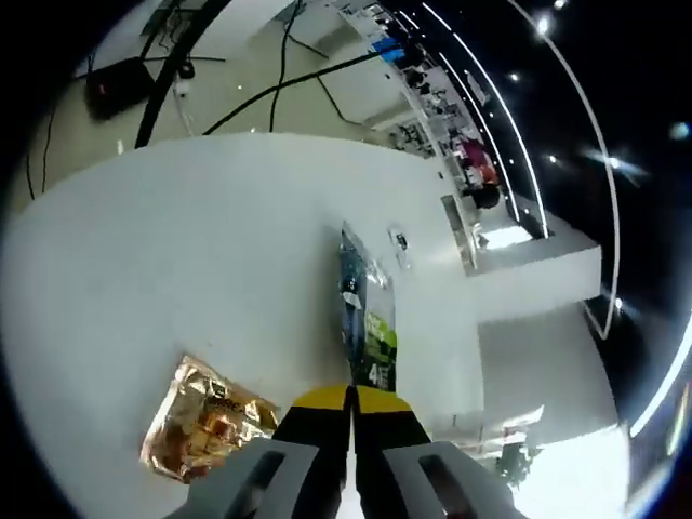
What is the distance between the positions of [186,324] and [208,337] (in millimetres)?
14

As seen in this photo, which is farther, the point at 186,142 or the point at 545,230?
the point at 545,230

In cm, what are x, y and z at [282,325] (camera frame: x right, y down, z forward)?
(-4.7, 2.8, 14.2)

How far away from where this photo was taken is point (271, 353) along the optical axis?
0.130 meters

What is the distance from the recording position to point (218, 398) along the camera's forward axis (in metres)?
0.093

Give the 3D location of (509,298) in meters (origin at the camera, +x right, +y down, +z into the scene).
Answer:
(1.875, 0.198, 2.298)

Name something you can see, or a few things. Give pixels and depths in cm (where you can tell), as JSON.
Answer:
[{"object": "flat dark sachet", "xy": [366, 325]}, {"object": "crinkled gold sachet", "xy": [204, 422], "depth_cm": 8.1}]

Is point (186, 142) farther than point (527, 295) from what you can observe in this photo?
No

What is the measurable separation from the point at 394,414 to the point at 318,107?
7.914 feet

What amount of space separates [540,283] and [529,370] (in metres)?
1.125

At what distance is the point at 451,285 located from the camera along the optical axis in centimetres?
65.1

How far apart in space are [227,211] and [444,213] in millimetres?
977

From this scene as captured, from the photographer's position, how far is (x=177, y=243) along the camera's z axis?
0.304 ft

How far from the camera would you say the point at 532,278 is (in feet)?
6.735

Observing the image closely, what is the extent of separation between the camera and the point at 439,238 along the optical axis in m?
0.639

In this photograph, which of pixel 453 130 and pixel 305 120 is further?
pixel 453 130

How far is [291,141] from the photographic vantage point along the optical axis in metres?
0.185

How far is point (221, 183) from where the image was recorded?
11.9cm
